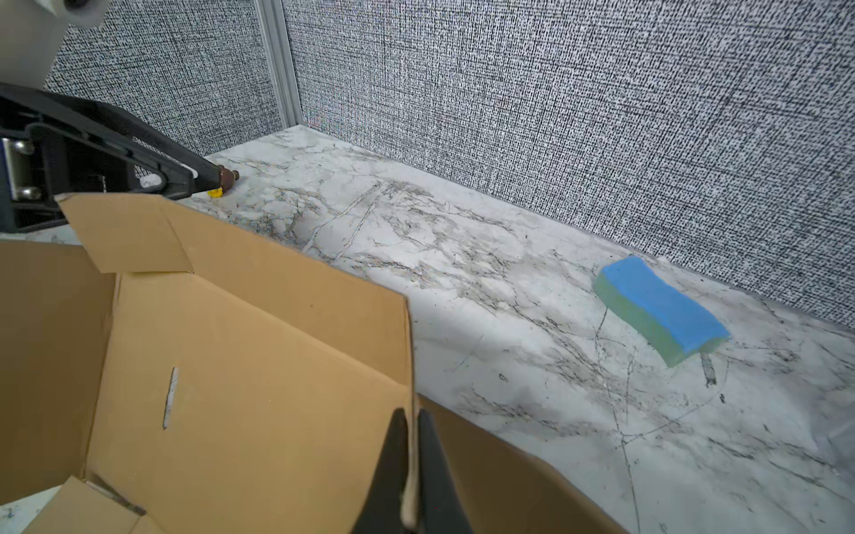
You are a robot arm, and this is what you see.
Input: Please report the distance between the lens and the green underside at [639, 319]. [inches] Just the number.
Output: 12.4
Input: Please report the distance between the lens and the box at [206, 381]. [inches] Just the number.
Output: 6.8
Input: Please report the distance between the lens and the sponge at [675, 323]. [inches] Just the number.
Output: 11.5
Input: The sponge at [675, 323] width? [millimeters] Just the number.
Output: 60
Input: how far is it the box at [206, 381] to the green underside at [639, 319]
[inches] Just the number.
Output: 15.2
